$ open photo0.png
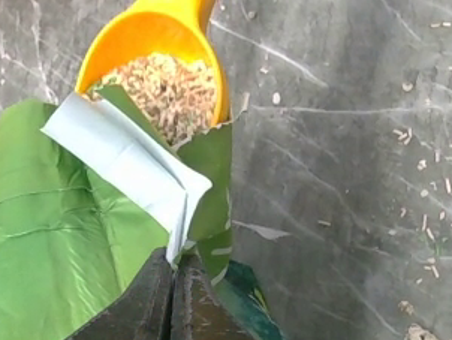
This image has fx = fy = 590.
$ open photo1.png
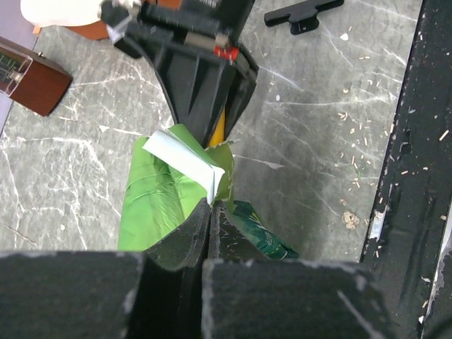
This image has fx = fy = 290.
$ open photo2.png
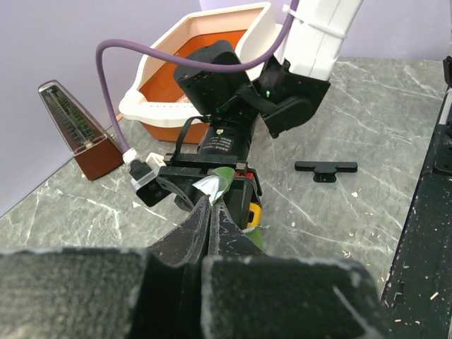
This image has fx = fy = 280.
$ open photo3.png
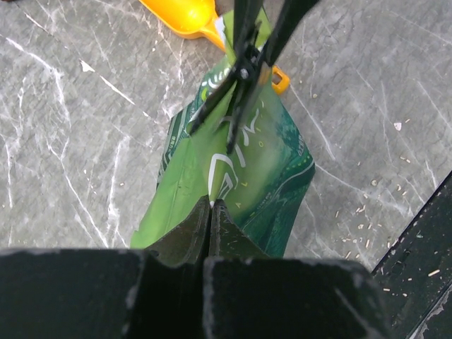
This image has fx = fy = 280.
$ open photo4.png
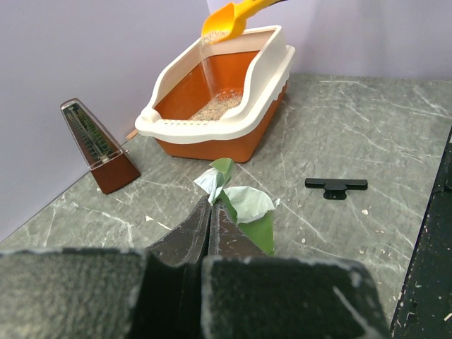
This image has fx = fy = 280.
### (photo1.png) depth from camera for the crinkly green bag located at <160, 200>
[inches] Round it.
Estimated at 6 inches.

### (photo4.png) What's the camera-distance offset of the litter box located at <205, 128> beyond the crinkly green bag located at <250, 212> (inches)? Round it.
11 inches more distance.

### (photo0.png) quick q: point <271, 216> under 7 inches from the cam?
No

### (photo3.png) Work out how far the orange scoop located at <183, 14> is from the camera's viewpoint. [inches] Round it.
About 13 inches from the camera.

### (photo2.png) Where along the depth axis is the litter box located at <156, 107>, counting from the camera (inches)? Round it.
About 21 inches from the camera.

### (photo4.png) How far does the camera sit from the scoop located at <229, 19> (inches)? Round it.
Depth: 20 inches.

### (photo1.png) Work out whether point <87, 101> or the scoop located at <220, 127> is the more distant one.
Point <87, 101>, I'd say.

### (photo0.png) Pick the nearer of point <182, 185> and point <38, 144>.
I'd say point <182, 185>.

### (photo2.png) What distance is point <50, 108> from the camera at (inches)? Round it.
21 inches or so.

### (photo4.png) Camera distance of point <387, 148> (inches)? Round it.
About 20 inches.

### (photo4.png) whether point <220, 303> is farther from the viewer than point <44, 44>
No

